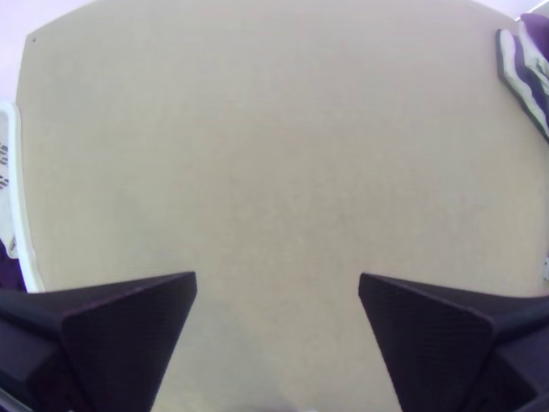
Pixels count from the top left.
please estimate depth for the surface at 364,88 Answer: Roughly 34 centimeters
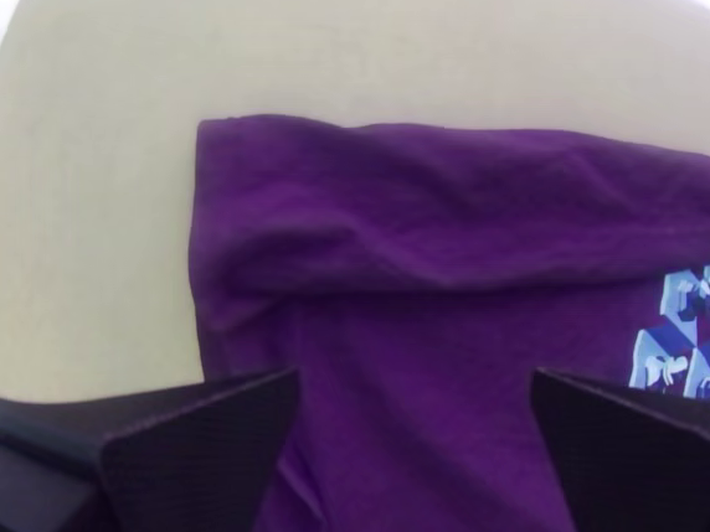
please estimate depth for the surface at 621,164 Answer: Roughly 24 centimeters
